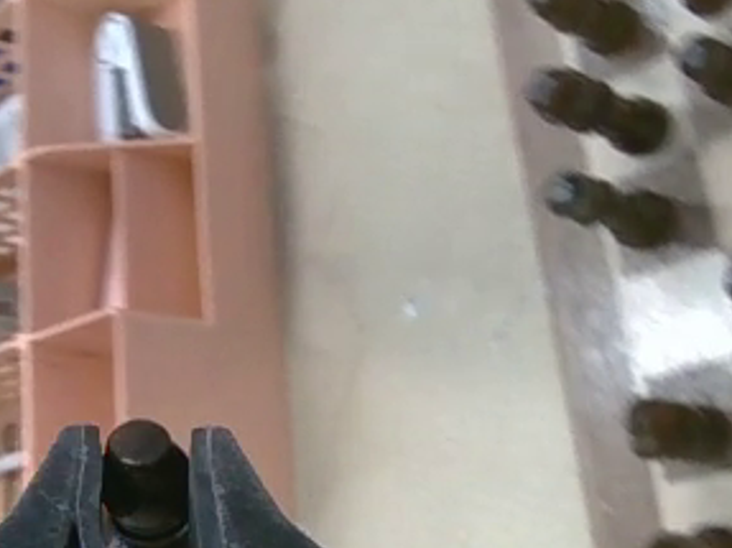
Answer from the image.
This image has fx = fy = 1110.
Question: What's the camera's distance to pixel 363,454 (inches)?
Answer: 17.1 inches

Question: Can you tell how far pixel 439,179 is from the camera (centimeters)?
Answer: 43.1 centimeters

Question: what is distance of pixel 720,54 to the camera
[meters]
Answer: 0.333 meters

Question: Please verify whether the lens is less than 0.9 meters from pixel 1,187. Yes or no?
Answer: yes

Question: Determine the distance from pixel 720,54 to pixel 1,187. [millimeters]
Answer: 308 millimeters

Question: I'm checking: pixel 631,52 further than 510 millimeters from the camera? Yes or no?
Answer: no

